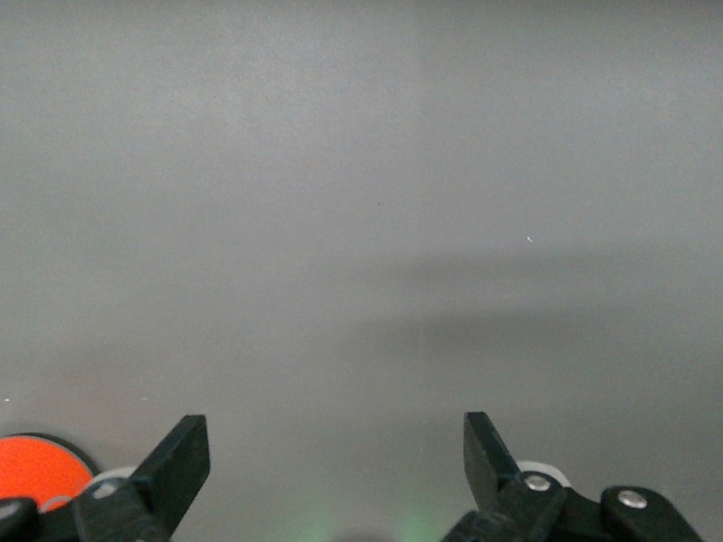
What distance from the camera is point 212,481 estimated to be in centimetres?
62.1

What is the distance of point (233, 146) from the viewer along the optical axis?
50.6 cm

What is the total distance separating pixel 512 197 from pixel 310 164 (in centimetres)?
24.5

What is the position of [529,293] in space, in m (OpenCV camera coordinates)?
(0.210, 0.022, 0.558)

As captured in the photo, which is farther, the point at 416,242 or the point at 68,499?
the point at 68,499

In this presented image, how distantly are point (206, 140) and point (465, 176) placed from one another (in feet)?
1.005

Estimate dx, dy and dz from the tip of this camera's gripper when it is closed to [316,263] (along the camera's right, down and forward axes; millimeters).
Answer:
(-49, -77, 379)

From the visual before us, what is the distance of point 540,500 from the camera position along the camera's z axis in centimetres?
9.8

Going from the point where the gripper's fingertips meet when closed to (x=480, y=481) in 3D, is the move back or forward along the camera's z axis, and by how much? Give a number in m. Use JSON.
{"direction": "back", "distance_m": 0.033}

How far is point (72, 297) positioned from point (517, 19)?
24.55 inches

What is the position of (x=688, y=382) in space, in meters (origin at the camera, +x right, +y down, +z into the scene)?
(0.444, 0.146, 0.595)

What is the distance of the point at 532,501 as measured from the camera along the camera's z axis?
9.8cm

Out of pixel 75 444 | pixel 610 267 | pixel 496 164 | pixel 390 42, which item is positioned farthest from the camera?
pixel 75 444

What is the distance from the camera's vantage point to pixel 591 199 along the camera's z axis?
0.530 m

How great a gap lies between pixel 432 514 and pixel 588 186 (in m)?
0.505

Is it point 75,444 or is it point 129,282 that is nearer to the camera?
point 129,282

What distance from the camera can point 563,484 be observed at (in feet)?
0.355

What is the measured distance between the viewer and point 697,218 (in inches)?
21.17

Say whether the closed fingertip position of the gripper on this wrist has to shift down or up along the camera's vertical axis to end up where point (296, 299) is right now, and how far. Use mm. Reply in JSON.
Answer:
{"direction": "up", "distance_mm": 32}

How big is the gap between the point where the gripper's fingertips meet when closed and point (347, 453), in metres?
0.487

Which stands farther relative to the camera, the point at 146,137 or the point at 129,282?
the point at 129,282

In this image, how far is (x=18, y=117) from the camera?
19.42 inches

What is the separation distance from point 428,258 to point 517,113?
0.196 m

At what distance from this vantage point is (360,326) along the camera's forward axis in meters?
0.565

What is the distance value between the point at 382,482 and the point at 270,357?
0.814ft

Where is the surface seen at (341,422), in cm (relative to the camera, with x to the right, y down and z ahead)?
(-3.2, 20.2, 60.1)

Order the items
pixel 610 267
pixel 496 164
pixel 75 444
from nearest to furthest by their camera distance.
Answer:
pixel 496 164, pixel 610 267, pixel 75 444
